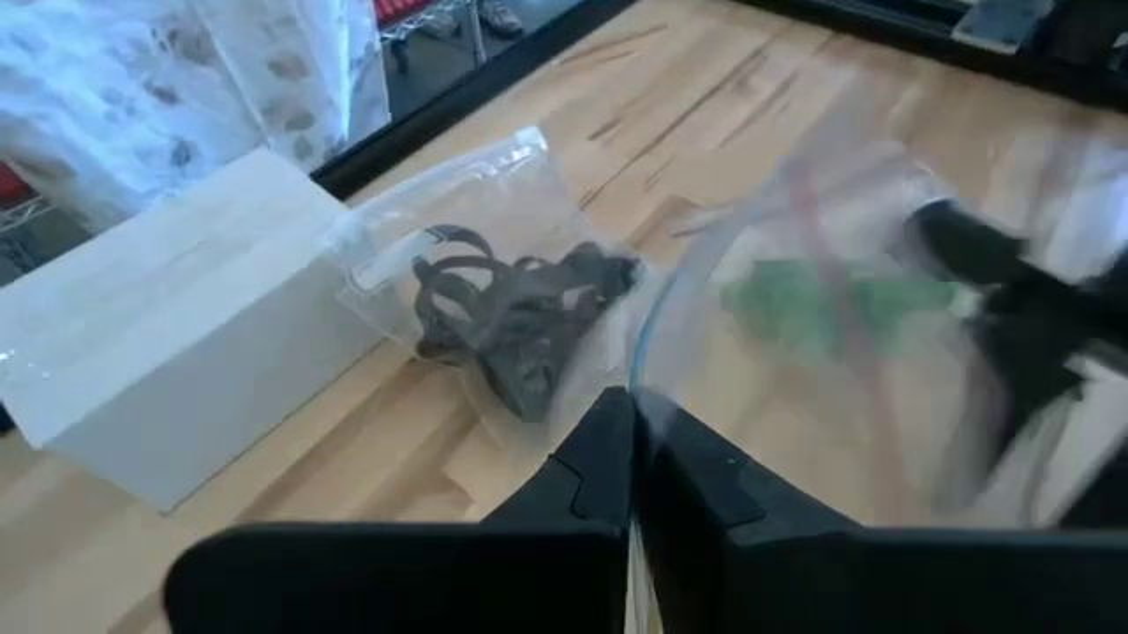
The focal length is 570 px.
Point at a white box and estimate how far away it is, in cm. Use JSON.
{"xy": [178, 331], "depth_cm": 24.4}
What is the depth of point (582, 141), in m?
0.443
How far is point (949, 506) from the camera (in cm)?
26.4
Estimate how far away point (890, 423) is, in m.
0.291
